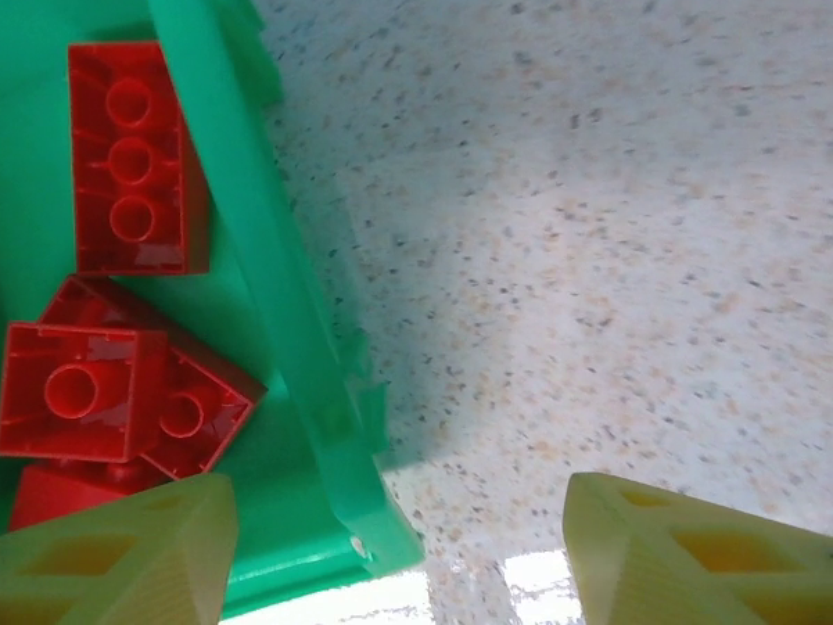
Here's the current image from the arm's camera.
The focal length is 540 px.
### is the gripper right of the green container @ x=323, y=527
(A) No
(B) Yes
B

### From the fingertips, how far forward (along the gripper axis) is the green container @ x=323, y=527?
(A) 2.9 cm
(B) 6.8 cm
(C) 1.9 cm
(D) 4.5 cm
A

